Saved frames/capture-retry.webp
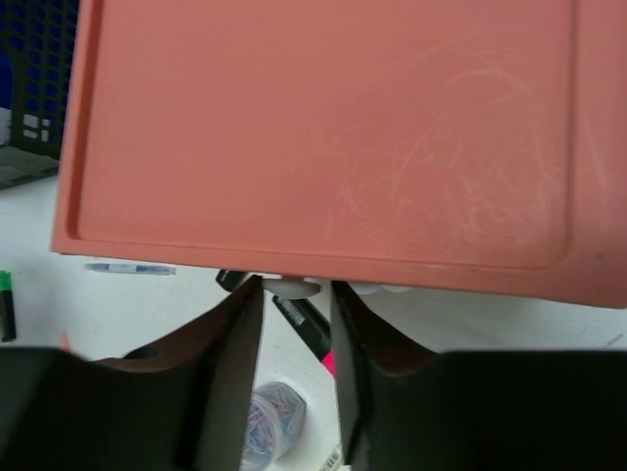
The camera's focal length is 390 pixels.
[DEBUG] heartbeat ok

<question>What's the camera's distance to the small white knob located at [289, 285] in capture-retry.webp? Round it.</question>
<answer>approximately 14 cm</answer>
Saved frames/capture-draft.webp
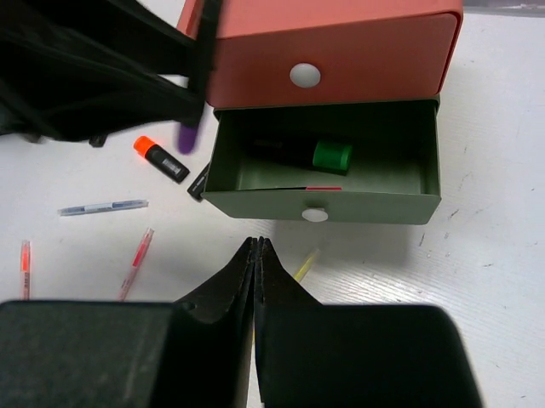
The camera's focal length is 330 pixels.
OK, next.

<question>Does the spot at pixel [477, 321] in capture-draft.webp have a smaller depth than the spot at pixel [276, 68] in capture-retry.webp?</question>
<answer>no</answer>
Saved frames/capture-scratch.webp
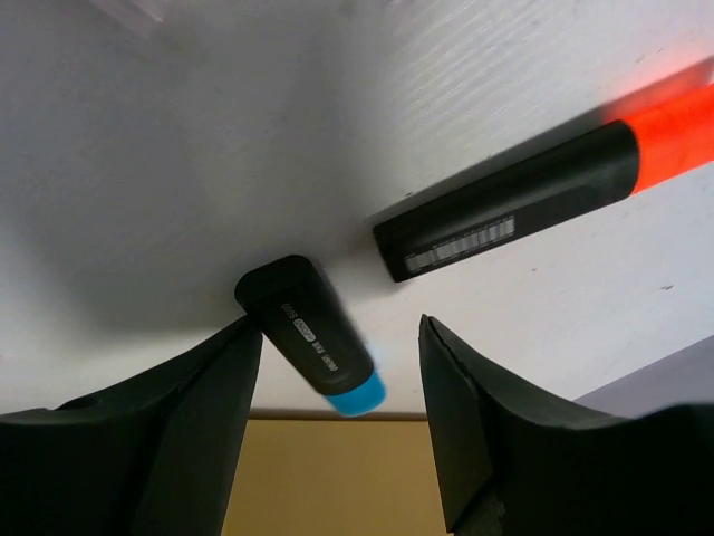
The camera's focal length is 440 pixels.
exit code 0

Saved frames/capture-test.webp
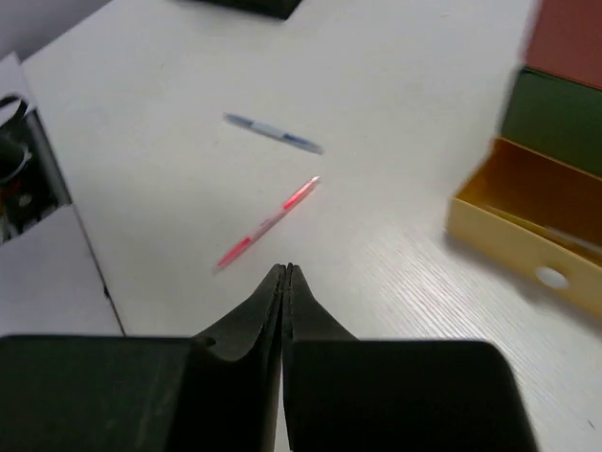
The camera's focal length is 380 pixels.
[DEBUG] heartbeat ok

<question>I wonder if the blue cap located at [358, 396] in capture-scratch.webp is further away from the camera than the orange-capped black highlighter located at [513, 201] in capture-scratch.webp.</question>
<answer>yes</answer>
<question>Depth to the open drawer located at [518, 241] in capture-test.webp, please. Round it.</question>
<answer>approximately 29 cm</answer>
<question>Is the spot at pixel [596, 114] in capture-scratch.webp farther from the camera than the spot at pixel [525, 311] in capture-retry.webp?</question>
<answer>no</answer>
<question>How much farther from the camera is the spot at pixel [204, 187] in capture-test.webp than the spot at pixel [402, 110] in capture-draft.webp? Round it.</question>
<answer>15 cm</answer>
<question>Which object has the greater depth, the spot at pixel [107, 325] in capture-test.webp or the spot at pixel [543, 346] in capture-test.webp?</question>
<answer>the spot at pixel [107, 325] in capture-test.webp</answer>
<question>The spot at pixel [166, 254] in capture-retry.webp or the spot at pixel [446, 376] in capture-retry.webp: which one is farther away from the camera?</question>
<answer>the spot at pixel [166, 254] in capture-retry.webp</answer>
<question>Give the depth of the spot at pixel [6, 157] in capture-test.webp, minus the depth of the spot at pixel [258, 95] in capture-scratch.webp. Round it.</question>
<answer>42 cm</answer>
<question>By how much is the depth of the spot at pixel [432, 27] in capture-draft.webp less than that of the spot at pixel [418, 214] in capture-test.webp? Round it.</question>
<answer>18 cm</answer>
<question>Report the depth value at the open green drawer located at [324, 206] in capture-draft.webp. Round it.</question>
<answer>approximately 27 cm</answer>
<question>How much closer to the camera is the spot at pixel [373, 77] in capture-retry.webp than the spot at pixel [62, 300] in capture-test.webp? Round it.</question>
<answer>34 cm</answer>
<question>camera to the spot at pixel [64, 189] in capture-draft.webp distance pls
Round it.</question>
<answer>approximately 52 cm</answer>
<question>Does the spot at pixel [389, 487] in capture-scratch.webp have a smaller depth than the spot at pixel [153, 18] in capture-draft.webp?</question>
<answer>no</answer>
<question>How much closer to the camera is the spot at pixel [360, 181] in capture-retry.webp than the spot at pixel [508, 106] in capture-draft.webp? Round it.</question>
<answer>28 cm</answer>
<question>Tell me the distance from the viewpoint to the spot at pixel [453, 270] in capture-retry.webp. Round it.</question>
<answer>approximately 8 cm</answer>
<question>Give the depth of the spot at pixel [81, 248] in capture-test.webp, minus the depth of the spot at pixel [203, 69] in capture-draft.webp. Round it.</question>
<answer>30 cm</answer>
